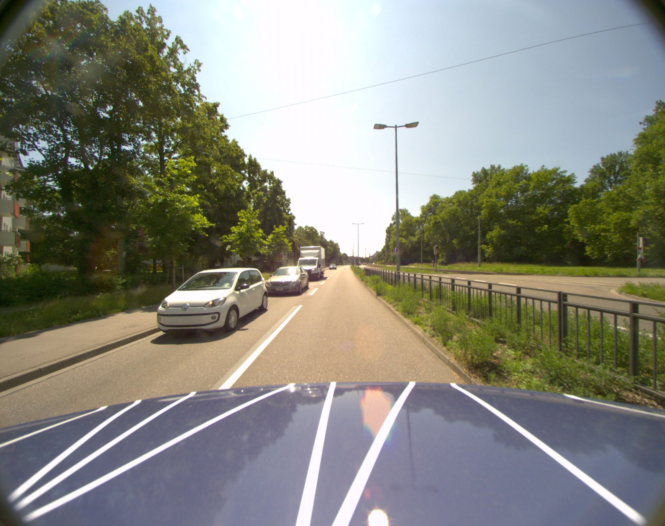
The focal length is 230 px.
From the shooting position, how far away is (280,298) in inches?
459

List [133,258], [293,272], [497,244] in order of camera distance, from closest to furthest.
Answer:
[293,272]
[133,258]
[497,244]

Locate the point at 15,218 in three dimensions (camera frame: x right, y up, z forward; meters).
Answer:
(-29.04, 4.23, 21.28)

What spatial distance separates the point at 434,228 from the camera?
6784 cm

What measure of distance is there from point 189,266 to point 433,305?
59.0 feet

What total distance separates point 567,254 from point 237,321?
66.9 m

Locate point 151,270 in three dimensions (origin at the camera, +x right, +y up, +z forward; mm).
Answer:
(-12591, -337, 16117)

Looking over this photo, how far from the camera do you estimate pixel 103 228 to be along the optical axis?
1133 centimetres

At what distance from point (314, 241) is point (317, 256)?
4542cm

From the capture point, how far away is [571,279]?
18.8 metres

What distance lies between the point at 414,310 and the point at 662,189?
43326mm

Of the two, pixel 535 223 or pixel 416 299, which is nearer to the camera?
pixel 416 299

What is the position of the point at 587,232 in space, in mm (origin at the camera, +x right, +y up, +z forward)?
(39536, 5105, 36384)

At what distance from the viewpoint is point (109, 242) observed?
460 inches

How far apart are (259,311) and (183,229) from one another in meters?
6.12

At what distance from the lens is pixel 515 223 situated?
50.2 metres

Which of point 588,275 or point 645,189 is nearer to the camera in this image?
point 588,275

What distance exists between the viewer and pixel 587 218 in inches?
1413

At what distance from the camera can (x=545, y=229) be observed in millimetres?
46409

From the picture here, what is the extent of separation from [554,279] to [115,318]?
26.7 m

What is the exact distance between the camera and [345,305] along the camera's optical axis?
9.05 meters

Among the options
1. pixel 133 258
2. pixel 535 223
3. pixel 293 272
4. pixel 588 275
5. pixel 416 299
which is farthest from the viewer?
pixel 535 223

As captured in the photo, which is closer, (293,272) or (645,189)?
(293,272)
